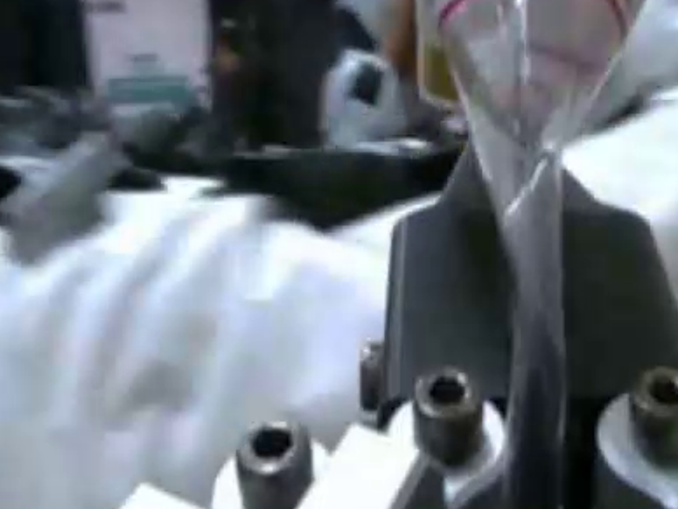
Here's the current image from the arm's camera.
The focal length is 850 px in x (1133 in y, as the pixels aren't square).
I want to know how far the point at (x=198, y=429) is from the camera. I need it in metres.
0.409 metres
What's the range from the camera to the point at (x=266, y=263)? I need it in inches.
17.8 inches
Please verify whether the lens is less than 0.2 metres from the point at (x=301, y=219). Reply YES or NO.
NO
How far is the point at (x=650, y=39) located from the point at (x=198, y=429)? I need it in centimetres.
44.0 centimetres
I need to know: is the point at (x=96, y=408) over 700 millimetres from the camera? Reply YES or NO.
NO
